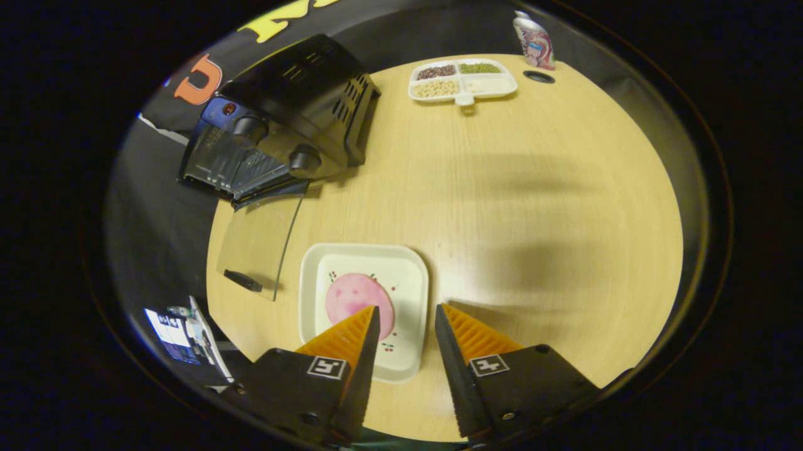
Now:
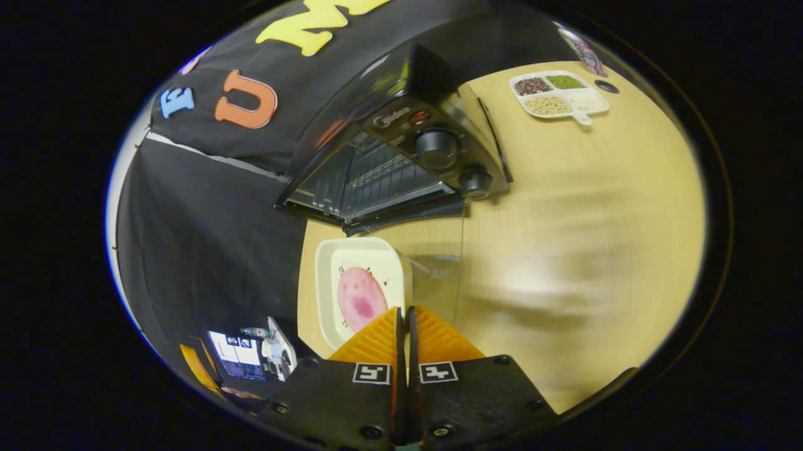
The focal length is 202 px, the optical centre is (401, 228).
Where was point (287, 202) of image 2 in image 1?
[186, 176]
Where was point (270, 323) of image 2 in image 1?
[191, 302]
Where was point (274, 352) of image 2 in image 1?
[196, 333]
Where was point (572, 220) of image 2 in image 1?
[411, 207]
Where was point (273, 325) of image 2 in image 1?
[193, 304]
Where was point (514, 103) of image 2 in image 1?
[405, 88]
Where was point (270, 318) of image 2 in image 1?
[191, 297]
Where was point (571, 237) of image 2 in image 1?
[406, 224]
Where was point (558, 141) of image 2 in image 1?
[428, 125]
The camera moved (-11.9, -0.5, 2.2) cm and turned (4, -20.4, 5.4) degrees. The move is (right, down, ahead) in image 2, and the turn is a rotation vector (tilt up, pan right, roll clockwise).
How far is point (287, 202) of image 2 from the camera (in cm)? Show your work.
Same point in image 1: (186, 176)
Lens distortion: too large to triangulate
Depth ≈ 32.8 cm
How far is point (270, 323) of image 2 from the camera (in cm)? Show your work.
Same point in image 1: (191, 302)
Lens distortion: too large to triangulate
Depth ≈ 98.8 cm
